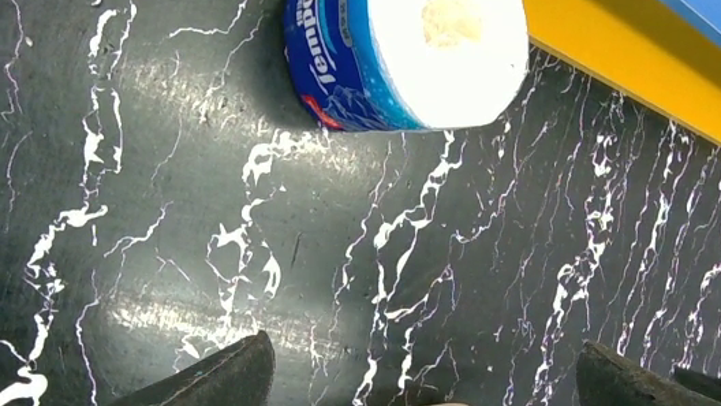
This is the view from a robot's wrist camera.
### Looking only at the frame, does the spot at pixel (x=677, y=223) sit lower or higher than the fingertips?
higher

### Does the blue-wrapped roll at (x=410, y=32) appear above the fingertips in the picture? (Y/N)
Y

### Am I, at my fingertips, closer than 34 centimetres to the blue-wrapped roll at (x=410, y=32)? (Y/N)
Y

